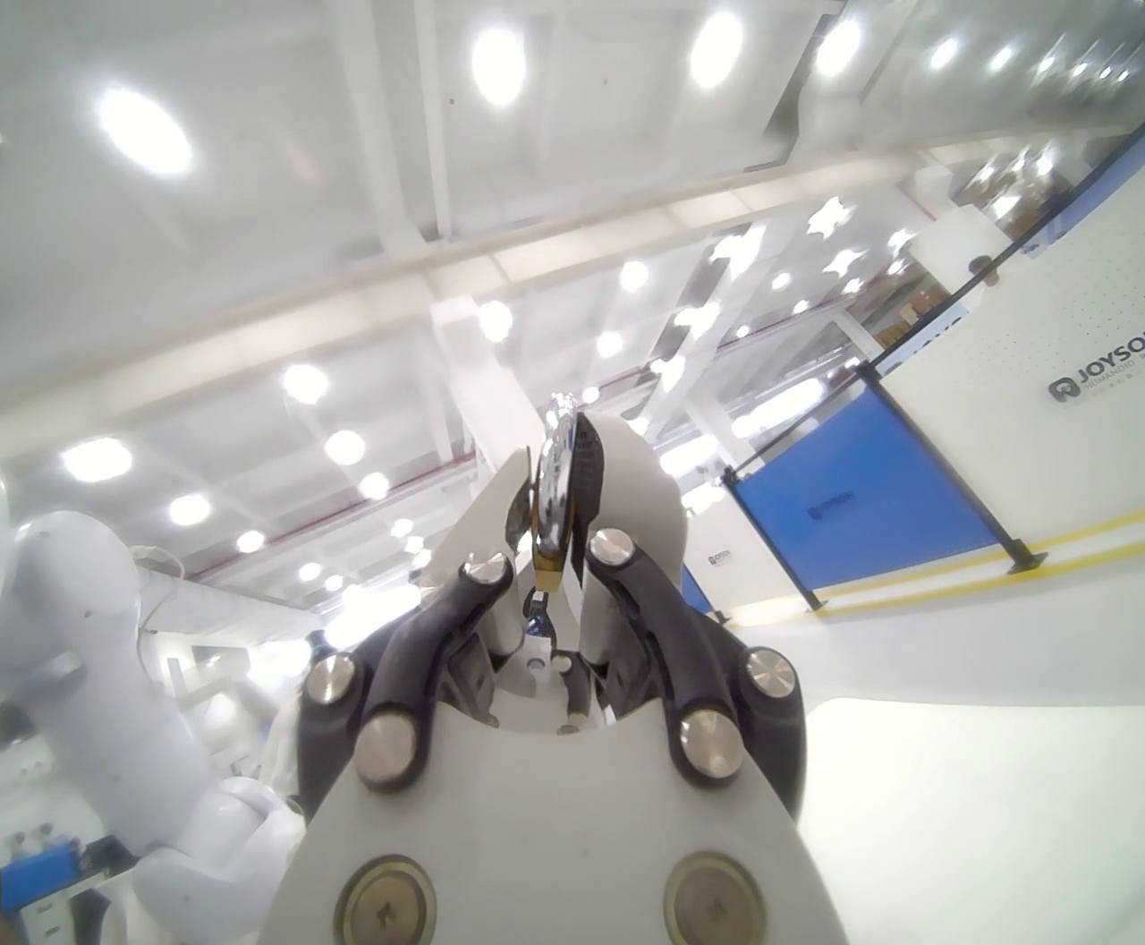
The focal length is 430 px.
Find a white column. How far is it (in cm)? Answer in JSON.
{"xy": [495, 408], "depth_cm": 324.3}
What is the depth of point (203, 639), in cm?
549.7
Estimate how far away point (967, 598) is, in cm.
189.3
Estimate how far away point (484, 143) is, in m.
3.257
